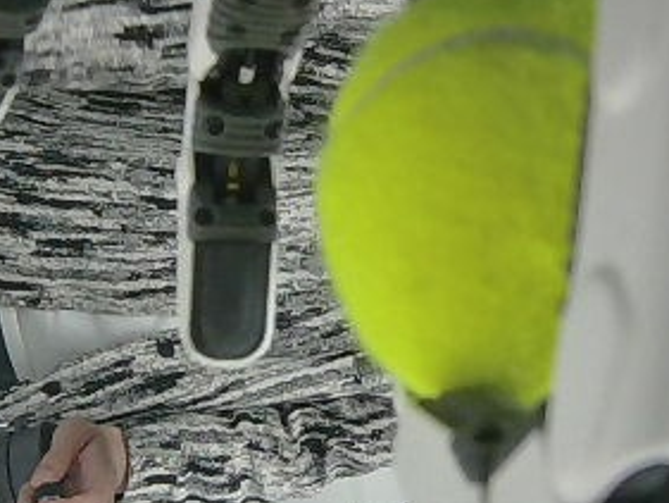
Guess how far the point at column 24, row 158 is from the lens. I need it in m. 1.042 m
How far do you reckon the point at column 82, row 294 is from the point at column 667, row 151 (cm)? 101.4 cm
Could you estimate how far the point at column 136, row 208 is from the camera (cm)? 104.4 cm
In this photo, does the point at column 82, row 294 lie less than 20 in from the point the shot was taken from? no
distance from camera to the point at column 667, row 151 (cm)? 7.2 cm
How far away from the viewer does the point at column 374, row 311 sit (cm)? 11.4 cm
